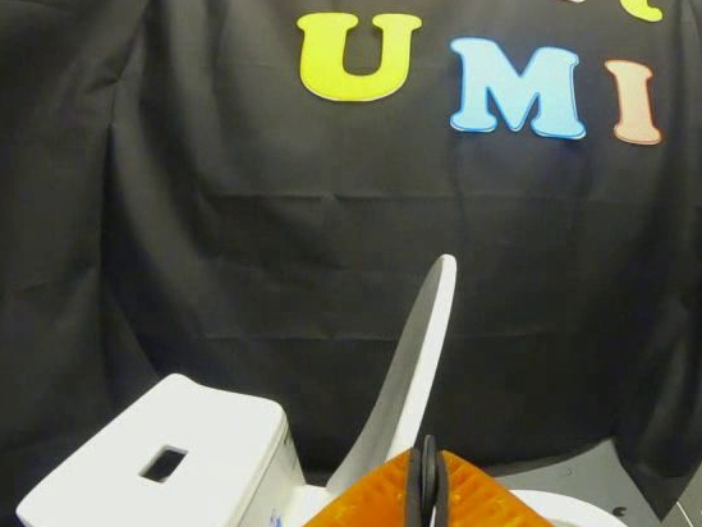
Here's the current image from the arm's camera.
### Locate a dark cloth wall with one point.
[270, 235]

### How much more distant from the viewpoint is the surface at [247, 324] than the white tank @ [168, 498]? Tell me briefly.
Roughly 75.5 cm farther from the camera.

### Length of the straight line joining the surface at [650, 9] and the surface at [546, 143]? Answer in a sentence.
My estimate is 81.9 cm.

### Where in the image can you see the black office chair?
I don't see the black office chair anywhere in the frame.

